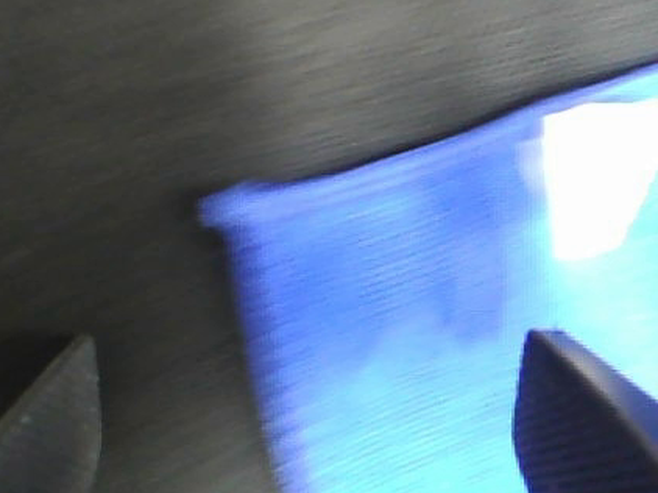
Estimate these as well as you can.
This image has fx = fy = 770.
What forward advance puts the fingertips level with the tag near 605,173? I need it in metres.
0.037 m
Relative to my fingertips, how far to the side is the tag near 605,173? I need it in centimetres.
right: 5.8 cm
